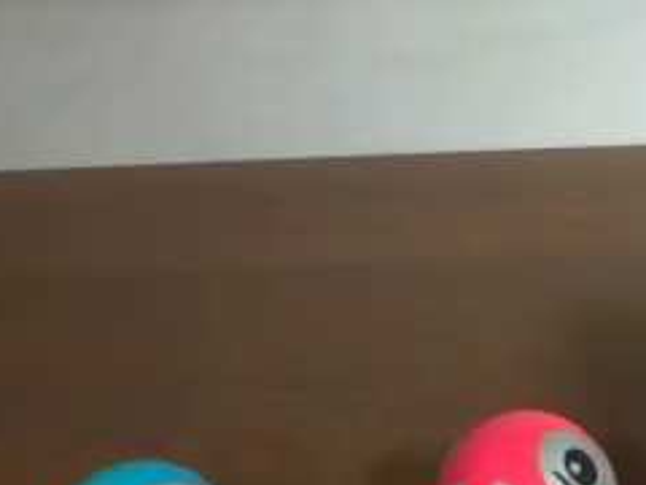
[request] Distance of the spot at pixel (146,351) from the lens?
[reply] approximately 0.440 m
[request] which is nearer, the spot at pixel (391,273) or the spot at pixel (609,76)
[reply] the spot at pixel (391,273)
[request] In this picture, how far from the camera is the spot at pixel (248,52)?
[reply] approximately 0.599 m
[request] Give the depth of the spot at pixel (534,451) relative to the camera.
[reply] approximately 0.267 m
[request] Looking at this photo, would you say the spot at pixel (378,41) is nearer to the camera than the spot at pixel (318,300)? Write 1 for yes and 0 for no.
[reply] 0
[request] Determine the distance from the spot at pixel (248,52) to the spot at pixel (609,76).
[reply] approximately 0.245 m
